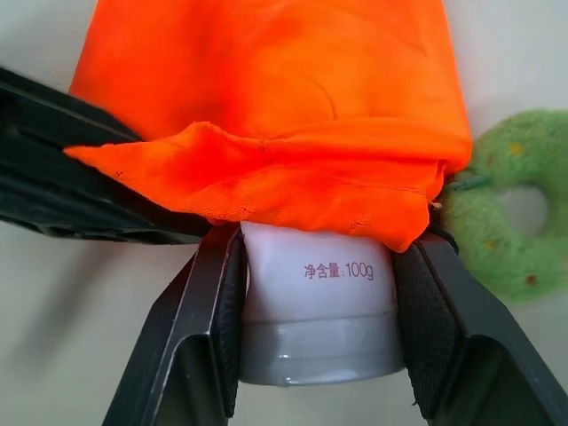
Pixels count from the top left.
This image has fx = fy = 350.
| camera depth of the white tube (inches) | 3 |
